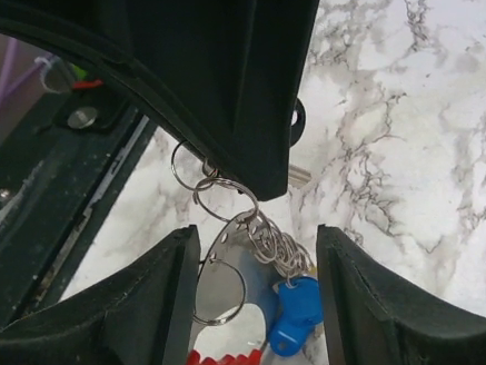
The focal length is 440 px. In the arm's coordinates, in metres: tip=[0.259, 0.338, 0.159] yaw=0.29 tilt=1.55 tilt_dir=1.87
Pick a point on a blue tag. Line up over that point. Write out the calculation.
Blue tag: pixel (286, 329)
Where the gripper would land: (293, 363)
Offset right in the image ~ -0.003 m
Offset up in the image ~ 0.012 m
Image right, in the arm's axes = (cos(yaw), sin(yaw)) = (cos(0.29), sin(0.29)) = (0.958, 0.286)
Image up, in the arm's axes = (-sin(yaw), cos(yaw)) = (-0.286, 0.958)
Move = offset right * image right + offset up * image up = -0.003 * (0.958, 0.286) + 0.012 * (-0.286, 0.958) = (-0.006, 0.011) m
New position = tip + move = (0.259, 0.338) + (-0.006, 0.011) = (0.253, 0.349) m
Distance to move = sqrt((-0.006)**2 + 0.011**2) = 0.013 m
Already lined up (within 0.02 m)? 0.013 < 0.02, so yes
